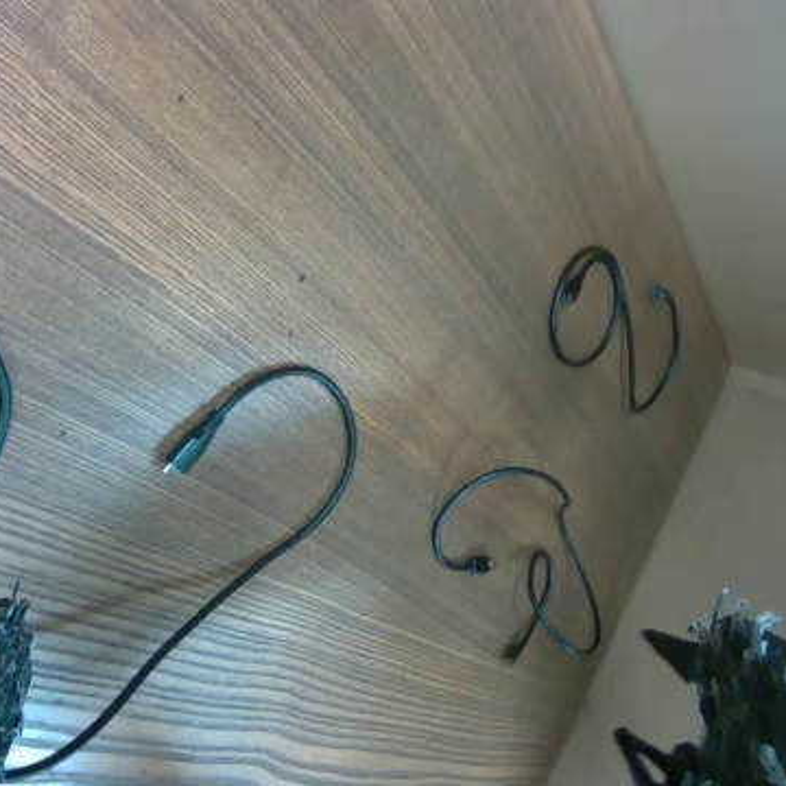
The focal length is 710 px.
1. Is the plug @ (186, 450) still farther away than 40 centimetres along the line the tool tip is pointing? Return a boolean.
False
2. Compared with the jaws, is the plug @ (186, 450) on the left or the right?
left
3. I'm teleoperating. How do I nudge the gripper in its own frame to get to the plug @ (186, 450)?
10.5 centimetres left, 12.9 centimetres down, 26.9 centimetres forward
